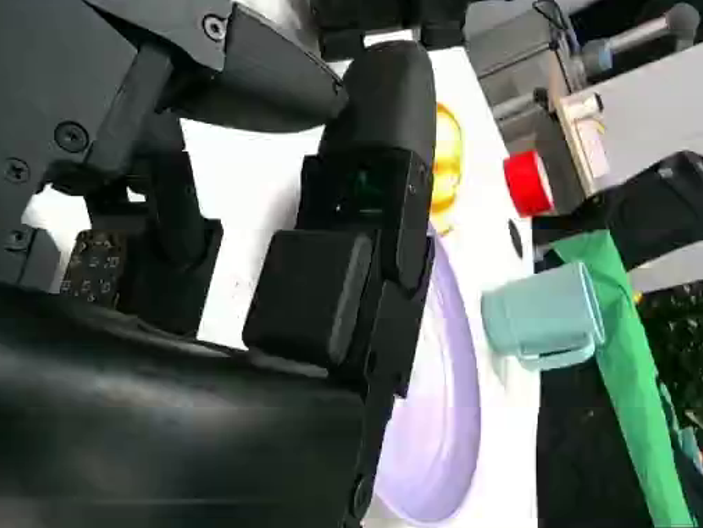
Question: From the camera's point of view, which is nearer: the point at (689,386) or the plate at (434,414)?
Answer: the plate at (434,414)

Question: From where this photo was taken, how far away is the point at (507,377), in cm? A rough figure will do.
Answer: 54 cm

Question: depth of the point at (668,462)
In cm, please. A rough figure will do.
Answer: 83 cm

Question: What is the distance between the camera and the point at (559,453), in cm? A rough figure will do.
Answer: 87 cm

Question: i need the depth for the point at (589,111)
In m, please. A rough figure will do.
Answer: 1.94 m

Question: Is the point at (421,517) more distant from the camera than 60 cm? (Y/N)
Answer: N

